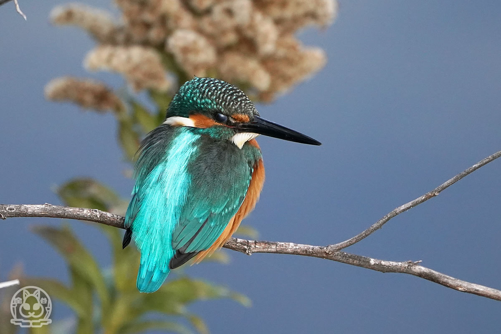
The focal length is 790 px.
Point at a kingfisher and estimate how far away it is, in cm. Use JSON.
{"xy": [197, 178], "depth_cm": 37.5}
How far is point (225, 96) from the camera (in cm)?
38.8
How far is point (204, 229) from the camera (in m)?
0.373
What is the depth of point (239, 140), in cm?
39.6
